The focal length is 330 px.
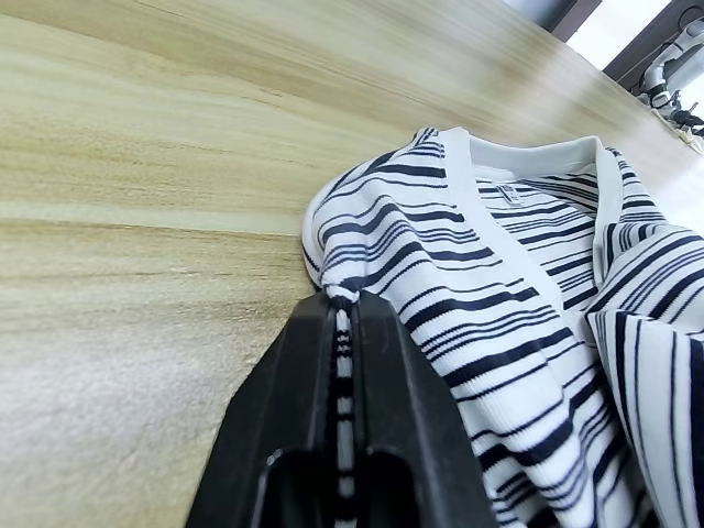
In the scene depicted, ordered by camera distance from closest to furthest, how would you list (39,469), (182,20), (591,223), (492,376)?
(39,469), (492,376), (182,20), (591,223)

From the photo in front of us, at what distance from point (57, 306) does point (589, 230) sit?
229 mm

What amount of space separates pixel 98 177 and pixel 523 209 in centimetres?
18.2

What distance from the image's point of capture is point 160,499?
65 millimetres

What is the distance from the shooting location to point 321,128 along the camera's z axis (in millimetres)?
158

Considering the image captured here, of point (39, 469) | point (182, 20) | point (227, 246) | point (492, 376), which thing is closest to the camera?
point (39, 469)

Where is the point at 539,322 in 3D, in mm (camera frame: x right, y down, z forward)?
(62, 13, 111)

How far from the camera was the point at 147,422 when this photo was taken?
0.070m

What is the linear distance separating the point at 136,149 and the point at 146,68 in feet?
0.148

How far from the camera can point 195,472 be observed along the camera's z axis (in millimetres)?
70

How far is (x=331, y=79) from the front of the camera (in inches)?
7.33

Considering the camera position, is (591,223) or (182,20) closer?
(182,20)

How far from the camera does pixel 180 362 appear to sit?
7.9 centimetres

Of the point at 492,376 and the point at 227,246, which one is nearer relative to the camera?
the point at 492,376

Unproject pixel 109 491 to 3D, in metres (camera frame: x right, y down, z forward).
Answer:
(-0.045, 0.038, 0.061)

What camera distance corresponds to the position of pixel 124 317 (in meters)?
0.078

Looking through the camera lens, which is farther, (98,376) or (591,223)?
(591,223)

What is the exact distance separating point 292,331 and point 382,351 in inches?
0.88

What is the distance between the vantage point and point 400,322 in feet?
0.251

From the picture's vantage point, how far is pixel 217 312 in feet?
0.291

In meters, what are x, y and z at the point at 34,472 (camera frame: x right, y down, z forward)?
(-0.056, 0.033, 0.057)

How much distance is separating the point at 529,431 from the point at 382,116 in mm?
176

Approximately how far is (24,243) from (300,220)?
0.072m
